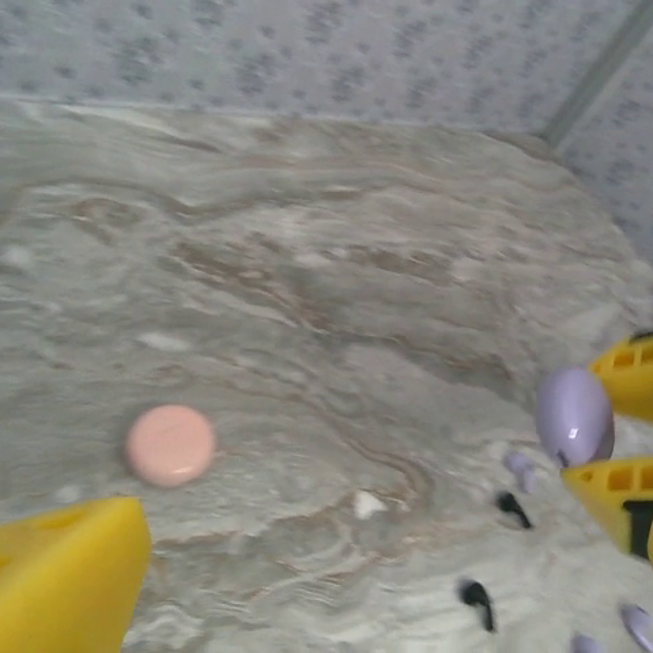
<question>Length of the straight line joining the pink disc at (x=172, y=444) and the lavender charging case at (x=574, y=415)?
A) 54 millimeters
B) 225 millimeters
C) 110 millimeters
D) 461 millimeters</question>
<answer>B</answer>
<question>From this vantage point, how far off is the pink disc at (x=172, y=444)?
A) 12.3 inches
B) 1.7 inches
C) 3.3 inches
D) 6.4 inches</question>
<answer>A</answer>
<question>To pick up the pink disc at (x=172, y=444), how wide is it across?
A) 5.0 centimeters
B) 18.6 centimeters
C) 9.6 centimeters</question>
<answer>A</answer>
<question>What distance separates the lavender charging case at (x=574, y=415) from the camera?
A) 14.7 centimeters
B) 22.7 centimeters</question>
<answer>B</answer>
